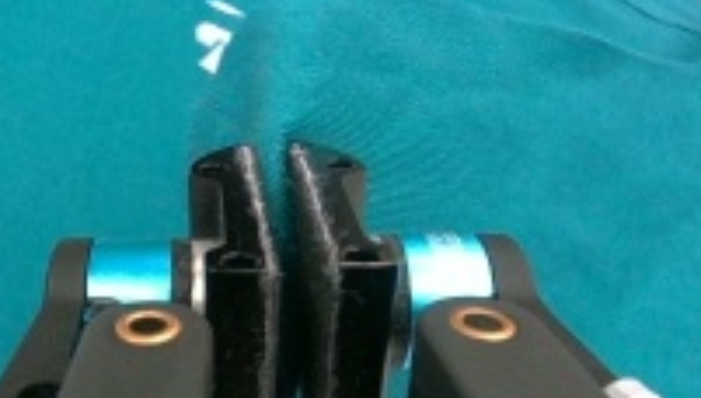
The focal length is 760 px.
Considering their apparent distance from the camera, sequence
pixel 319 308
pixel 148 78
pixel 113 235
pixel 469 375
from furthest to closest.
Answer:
pixel 148 78, pixel 113 235, pixel 319 308, pixel 469 375

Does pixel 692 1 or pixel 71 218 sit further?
pixel 692 1

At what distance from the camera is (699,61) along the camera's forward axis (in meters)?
0.31

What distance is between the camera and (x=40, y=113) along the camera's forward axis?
0.28m

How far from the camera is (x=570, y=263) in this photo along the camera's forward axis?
0.25 metres

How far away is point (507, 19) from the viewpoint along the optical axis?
0.965 feet

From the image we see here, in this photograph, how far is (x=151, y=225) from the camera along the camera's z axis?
24.7 cm

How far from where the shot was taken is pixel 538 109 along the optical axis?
0.912 ft

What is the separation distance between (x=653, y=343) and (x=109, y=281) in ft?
0.60

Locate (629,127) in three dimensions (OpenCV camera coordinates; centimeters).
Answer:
(9.2, -2.4, 28.2)

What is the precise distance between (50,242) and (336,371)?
0.582ft

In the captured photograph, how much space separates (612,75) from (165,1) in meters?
0.18

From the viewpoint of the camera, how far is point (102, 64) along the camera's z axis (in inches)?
11.96

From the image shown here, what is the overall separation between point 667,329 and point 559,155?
2.64 inches

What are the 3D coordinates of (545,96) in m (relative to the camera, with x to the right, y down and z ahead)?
(0.065, -0.035, 0.283)

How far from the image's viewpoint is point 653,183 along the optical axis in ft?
0.88

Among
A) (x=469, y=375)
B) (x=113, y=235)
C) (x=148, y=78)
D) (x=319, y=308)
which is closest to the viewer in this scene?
(x=469, y=375)

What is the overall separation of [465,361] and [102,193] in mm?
207

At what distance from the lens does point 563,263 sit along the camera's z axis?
248 mm

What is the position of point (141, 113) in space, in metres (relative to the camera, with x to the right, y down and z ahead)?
(-0.081, -0.033, 0.285)

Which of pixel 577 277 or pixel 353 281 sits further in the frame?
pixel 577 277

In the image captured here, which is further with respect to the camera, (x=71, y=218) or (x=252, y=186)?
(x=71, y=218)

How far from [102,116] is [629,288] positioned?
0.19 metres
